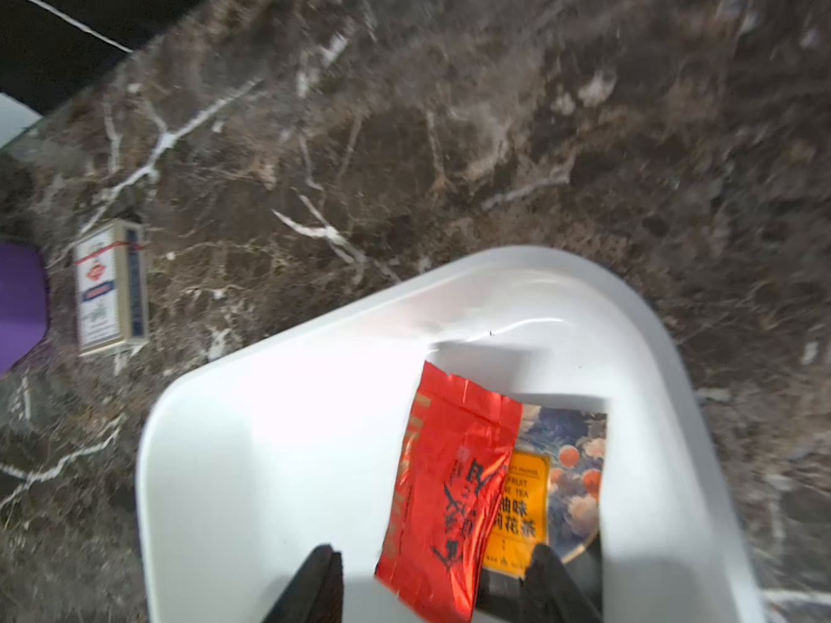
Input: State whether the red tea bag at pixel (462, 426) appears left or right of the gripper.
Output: Should be right.
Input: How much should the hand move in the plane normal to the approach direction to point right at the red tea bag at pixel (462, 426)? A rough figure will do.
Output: Shift 1 centimetre right and 3 centimetres down.
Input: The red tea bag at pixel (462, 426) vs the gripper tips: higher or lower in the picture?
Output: The red tea bag at pixel (462, 426) is higher in the picture.
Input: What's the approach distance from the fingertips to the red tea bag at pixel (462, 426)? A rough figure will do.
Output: Around 8 centimetres forward.
